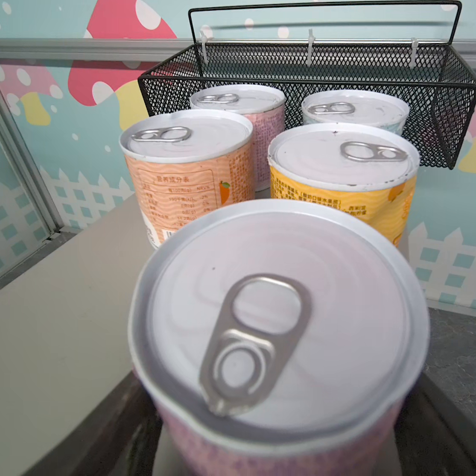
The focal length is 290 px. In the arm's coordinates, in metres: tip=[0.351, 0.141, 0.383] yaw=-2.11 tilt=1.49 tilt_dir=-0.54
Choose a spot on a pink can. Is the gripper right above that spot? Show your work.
Pink can: pixel (278, 314)
Going straight down, the gripper lands at: (273, 372)
Offset right in the image ≈ 0.002 m
Offset up in the image ≈ -0.003 m
Image right, in the arm's axes = (cos(yaw), sin(yaw)) = (cos(-2.11), sin(-2.11)) = (-0.513, -0.858)
Image up, in the arm's axes = (-sin(yaw), cos(yaw)) = (0.858, -0.513)
Move = offset right · image right + offset up · image up = 0.002 · (-0.513, -0.858) + (-0.003) · (0.858, -0.513) = (-0.004, 0.000) m
Goal = tip + move = (0.351, 0.141) + (-0.004, 0.000) = (0.347, 0.141) m
Length of the move = √((-0.004)² + 0.000²) = 0.004 m
Lined up (within 0.02 m)? 0.004 < 0.02, so yes
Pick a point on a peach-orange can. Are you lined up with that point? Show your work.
Peach-orange can: pixel (187, 151)
Going straight down, the gripper lands at: (273, 372)
Offset right in the image ≈ -0.044 m
Offset up in the image ≈ 0.089 m
Image right, in the arm's axes = (cos(yaw), sin(yaw)) = (cos(-2.11), sin(-2.11)) = (-0.513, -0.858)
Image up, in the arm's axes = (-sin(yaw), cos(yaw)) = (0.858, -0.513)
Move = offset right · image right + offset up · image up = -0.044 · (-0.513, -0.858) + 0.089 · (0.858, -0.513) = (0.099, -0.008) m
Goal = tip + move = (0.351, 0.141) + (0.099, -0.008) = (0.450, 0.133) m
Length of the move = √(0.099² + (-0.008)²) = 0.099 m
Lined up (within 0.02 m)? 0.099 ≥ 0.02, so no
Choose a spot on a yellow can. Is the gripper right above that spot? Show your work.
Yellow can: pixel (347, 167)
Going straight down, the gripper lands at: (273, 372)
Offset right in the image ≈ 0.035 m
Offset up in the image ≈ 0.071 m
Image right, in the arm's axes = (cos(yaw), sin(yaw)) = (cos(-2.11), sin(-2.11)) = (-0.513, -0.858)
Image up, in the arm's axes = (-sin(yaw), cos(yaw)) = (0.858, -0.513)
Move = offset right · image right + offset up · image up = 0.035 · (-0.513, -0.858) + 0.071 · (0.858, -0.513) = (0.043, -0.066) m
Goal = tip + move = (0.351, 0.141) + (0.043, -0.066) = (0.394, 0.075) m
Length of the move = √(0.043² + (-0.066)²) = 0.079 m
Lined up (within 0.02 m)? 0.079 ≥ 0.02, so no
